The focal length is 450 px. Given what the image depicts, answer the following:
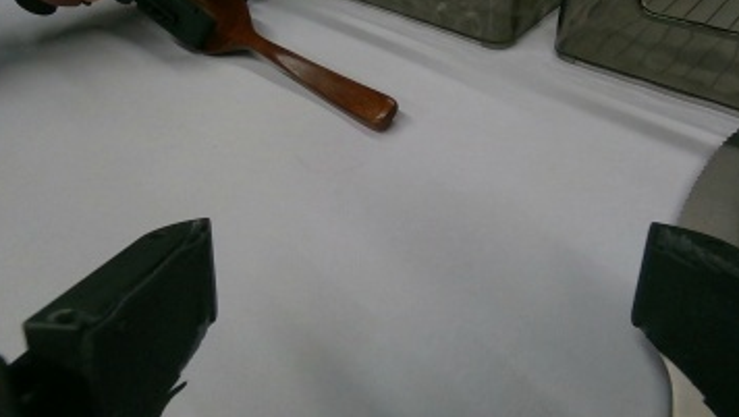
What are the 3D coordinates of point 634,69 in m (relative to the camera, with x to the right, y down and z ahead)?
(0.115, -0.061, 0.193)

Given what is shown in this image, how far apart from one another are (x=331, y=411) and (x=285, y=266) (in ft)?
0.175

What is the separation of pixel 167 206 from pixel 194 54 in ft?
0.407

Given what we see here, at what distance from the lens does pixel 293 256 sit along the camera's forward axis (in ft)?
0.537

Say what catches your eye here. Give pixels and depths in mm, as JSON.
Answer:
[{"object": "metal knife", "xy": [713, 202], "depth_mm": 145}]

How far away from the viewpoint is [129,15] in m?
0.326

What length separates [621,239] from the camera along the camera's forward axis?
0.146 meters

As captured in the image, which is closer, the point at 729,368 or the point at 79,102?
the point at 729,368

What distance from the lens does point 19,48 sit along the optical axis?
12.57 inches

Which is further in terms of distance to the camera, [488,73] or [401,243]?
[488,73]

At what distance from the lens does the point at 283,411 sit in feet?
0.422

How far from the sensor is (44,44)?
316 millimetres

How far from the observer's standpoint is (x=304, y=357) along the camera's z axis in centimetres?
13.8

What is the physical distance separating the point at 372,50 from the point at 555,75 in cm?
9.5

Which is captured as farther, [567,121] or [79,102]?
[79,102]

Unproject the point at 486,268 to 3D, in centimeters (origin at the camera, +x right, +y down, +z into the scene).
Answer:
(3.8, 2.0, 14.7)

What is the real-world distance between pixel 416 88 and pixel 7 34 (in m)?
0.326

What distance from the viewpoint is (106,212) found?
0.195 meters
